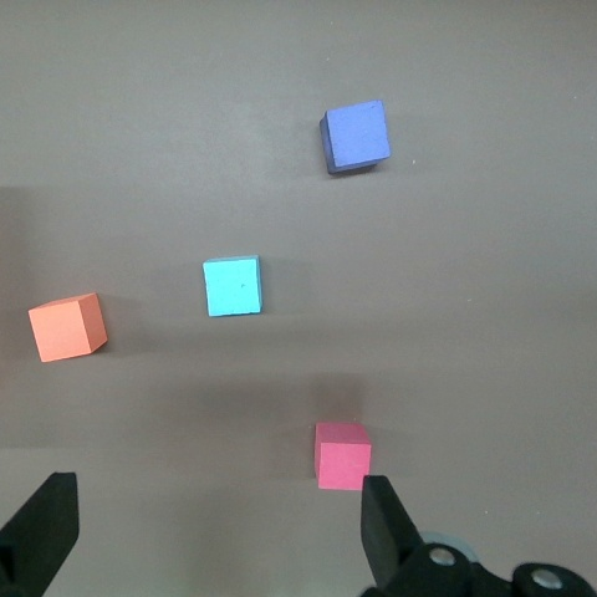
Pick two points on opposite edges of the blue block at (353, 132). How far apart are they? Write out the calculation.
Actual span ~ 6.4 cm
Edges: (348, 105), (361, 167)
Span in pixels = sqrt((361 - 348)**2 + (167 - 105)**2) = 63 px
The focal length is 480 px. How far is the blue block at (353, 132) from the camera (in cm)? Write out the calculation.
Distance = focal length * actual span / span in pixels = 480 * 6.4 / 63 = 48.8 cm
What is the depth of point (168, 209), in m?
0.575
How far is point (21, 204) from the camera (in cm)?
57.9
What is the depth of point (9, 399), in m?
0.623
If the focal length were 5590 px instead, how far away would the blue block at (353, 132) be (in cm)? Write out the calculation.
Distance = focal length * actual span / span in pixels = 5590 * 6.4 / 63 = 567.9 cm
